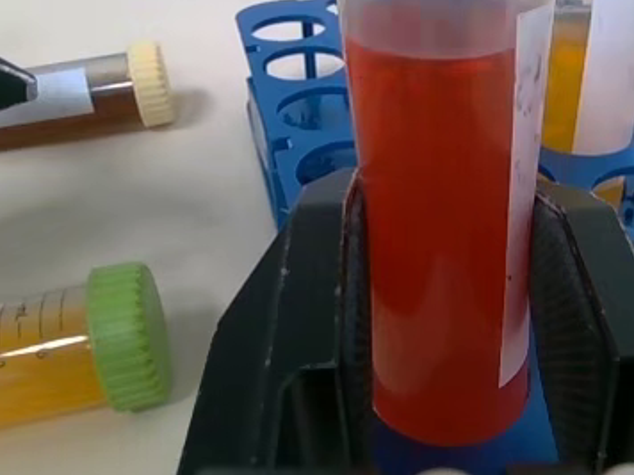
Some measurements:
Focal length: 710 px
Q1. What's the depth to the red tube at (437, 210) (millimeters)? Just the number.
A1. 86

Q2. How much distance separates the camera from the spot at (132, 401) (millimeters)? Just the number.
A2. 164

Q3. From this vantage point, how far off is the spot at (162, 121) (millimeters)? Just the number.
A3. 291

Q4. how much further back is the spot at (442, 434) compared to the spot at (225, 390)
In millimeters, please. Just the number.
A4. 37

Q5. how far away is the spot at (446, 223) from the camera in this shot
In millimeters, please. Just the number.
A5. 87

Q6. what depth is the spot at (332, 207) at
In millimeters, please. Just the number.
A6. 91

